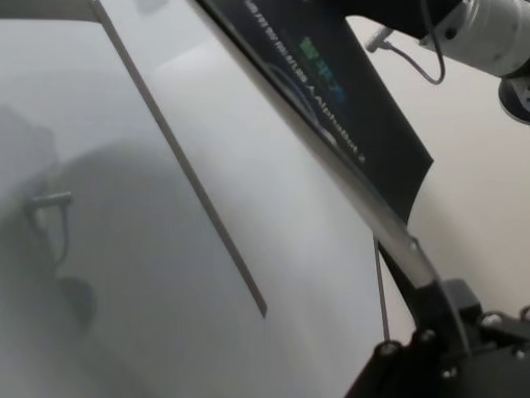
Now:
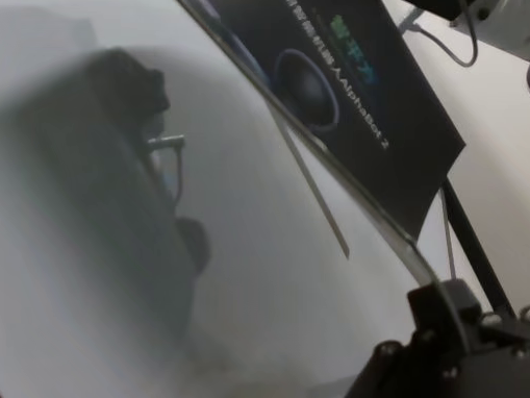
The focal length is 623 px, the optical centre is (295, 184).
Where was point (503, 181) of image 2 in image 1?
[433, 211]
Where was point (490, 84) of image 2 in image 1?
[419, 115]
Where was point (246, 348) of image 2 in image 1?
out of view
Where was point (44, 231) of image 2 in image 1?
out of view
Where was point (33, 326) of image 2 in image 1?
out of view
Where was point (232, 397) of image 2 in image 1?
out of view
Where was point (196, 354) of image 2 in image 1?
out of view
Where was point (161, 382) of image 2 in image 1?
out of view
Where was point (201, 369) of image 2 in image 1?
out of view
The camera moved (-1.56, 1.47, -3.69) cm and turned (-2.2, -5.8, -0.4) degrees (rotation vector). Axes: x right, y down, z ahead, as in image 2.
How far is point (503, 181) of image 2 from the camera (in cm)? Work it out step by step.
Match in image 1: (433, 211)
Lens distortion: small
Corrected for the turn = (433, 211) rotated by (2.2, 5.8, 0.4) degrees = (501, 189)
Shift in y = 189 − 181 = 8 px, too small to triangulate
Depth ≈ 135.2 cm
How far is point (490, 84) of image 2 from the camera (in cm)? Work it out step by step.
Match in image 1: (419, 115)
Lens distortion: small
Corrected for the turn = (419, 115) rotated by (2.2, 5.8, 0.4) degrees = (488, 90)
Shift in y = 90 − 84 = 6 px, too small to triangulate
Depth ≈ 134.3 cm
